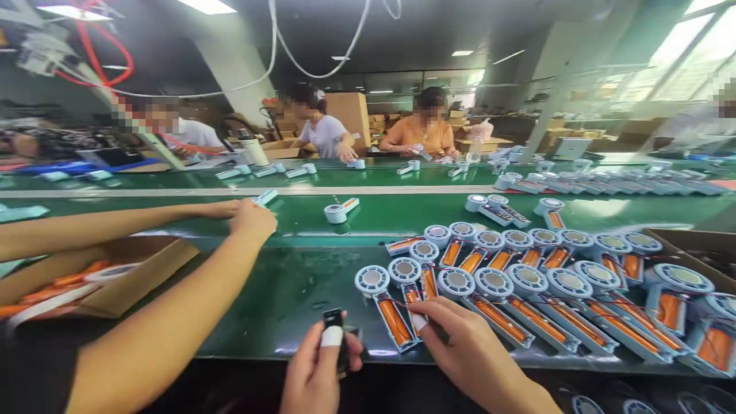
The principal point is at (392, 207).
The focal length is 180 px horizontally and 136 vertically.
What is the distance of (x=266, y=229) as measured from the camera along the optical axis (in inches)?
15.98

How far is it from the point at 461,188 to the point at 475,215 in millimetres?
219

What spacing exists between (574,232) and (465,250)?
0.806 ft

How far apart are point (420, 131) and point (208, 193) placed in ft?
4.092

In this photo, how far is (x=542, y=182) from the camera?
72.0 cm

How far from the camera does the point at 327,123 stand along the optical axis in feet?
4.206

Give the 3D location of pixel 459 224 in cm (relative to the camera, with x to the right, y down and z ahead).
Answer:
(16.1, 5.6, 43.9)

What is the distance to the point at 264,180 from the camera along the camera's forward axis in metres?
1.034

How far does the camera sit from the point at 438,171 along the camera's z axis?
1746 millimetres

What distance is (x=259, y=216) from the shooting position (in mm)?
417

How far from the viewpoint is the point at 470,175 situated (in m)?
1.184

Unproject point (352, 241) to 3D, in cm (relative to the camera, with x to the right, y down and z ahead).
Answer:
(-10.6, 12.3, 48.1)

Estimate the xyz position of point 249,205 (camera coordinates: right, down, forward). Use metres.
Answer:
(-0.329, -0.003, 0.419)

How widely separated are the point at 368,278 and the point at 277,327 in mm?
175

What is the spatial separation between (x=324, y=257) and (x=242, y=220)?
198 millimetres

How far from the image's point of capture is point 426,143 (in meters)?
1.258

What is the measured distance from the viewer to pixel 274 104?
4951 millimetres

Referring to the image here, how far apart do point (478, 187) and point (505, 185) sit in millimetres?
102
